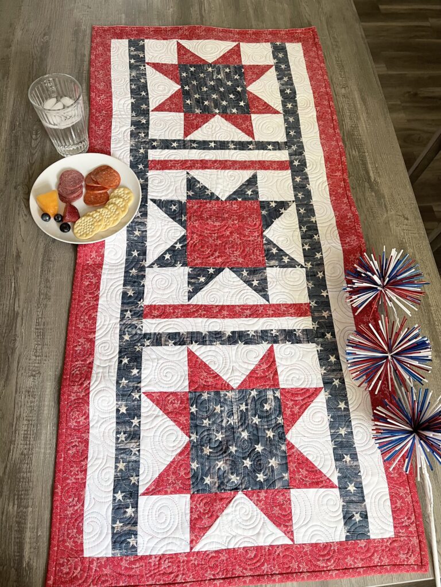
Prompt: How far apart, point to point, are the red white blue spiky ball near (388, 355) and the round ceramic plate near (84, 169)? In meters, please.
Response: 0.573 m

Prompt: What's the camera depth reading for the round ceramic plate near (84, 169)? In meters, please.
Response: 1.157 m

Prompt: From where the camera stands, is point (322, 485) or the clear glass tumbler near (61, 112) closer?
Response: point (322, 485)

